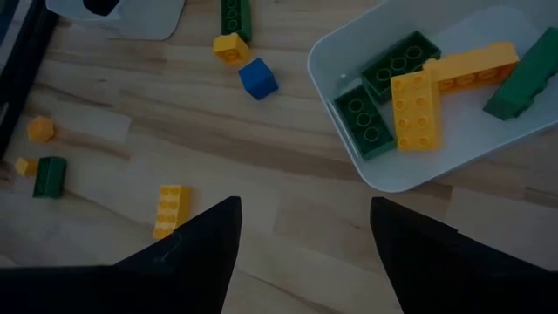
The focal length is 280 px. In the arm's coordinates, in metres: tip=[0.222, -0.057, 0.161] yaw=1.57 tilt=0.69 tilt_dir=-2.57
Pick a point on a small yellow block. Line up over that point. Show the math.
Small yellow block: pixel (231, 49)
Going straight down, the gripper lands at: (367, 212)
Offset right in the image ≈ -0.141 m
Offset up in the image ≈ 0.190 m
Image right, in the arm's axes = (cos(yaw), sin(yaw)) = (cos(1.57), sin(1.57)) = (0.001, 1.000)
Image up, in the arm's axes = (-sin(yaw), cos(yaw)) = (-1.000, 0.001)
Move = offset right × image right + offset up × image up = -0.141 × (0.001, 1.000) + 0.190 × (-1.000, 0.001) = (-0.190, -0.141) m
New position = tip + move = (0.222, -0.057) + (-0.190, -0.141) = (0.032, -0.198) m
Distance to move = √((-0.190)² + (-0.141)²) = 0.237 m
Lined up before the move (within 0.02 m)? 0.237 ≥ 0.02, so no
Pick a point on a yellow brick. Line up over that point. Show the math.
Yellow brick: pixel (415, 92)
Going straight down, the gripper lands at: (367, 212)
Offset right in the image ≈ 0.048 m
Offset up in the image ≈ 0.093 m
Image right, in the arm's axes = (cos(yaw), sin(yaw)) = (cos(1.57), sin(1.57)) = (0.001, 1.000)
Image up, in the arm's axes = (-sin(yaw), cos(yaw)) = (-1.000, 0.001)
Move = offset right × image right + offset up × image up = 0.048 × (0.001, 1.000) + 0.093 × (-1.000, 0.001) = (-0.093, 0.048) m
New position = tip + move = (0.222, -0.057) + (-0.093, 0.048) = (0.129, -0.009) m
Distance to move = √((-0.093)² + 0.048²) = 0.105 m
Lined up before the move (within 0.02 m)? 0.105 ≥ 0.02, so no
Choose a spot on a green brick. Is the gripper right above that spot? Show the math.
Green brick: pixel (402, 60)
Going straight down, the gripper lands at: (367, 212)
Offset right in the image ≈ 0.041 m
Offset up in the image ≈ 0.137 m
Image right, in the arm's axes = (cos(yaw), sin(yaw)) = (cos(1.57), sin(1.57)) = (0.001, 1.000)
Image up, in the arm's axes = (-sin(yaw), cos(yaw)) = (-1.000, 0.001)
Move = offset right × image right + offset up × image up = 0.041 × (0.001, 1.000) + 0.137 × (-1.000, 0.001) = (-0.137, 0.041) m
New position = tip + move = (0.222, -0.057) + (-0.137, 0.041) = (0.085, -0.016) m
Distance to move = √((-0.137)² + 0.041²) = 0.143 m
Lined up (within 0.02 m)? 0.143 ≥ 0.02, so no
